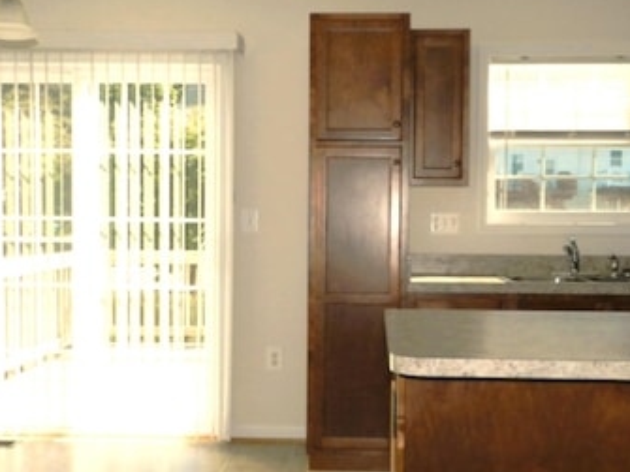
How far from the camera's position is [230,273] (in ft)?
13.6

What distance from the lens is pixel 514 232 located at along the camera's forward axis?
13.7 feet

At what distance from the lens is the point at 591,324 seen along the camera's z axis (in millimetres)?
2233

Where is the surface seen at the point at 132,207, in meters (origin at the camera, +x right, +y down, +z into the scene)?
(-1.02, -0.16, 4.19)

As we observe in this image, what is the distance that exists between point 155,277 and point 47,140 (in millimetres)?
971

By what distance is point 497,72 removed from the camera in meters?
4.22

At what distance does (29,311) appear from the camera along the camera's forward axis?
424 centimetres

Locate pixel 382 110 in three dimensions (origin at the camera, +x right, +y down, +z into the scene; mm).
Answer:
(342, -631, 3680)

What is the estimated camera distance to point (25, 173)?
4.21m

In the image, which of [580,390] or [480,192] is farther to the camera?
[480,192]

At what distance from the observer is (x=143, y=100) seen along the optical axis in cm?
418

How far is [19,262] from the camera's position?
424 cm

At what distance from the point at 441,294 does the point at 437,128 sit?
91cm

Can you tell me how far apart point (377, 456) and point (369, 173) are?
1.42m

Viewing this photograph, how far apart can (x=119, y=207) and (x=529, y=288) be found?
228 cm

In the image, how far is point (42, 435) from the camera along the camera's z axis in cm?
425

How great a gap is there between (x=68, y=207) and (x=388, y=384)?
2.05m

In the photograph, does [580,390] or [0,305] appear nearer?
[580,390]

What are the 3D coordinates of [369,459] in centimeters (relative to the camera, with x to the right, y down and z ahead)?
(28, 113, 369)

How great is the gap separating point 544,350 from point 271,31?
2.98 meters

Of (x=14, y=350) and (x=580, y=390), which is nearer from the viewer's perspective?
(x=580, y=390)
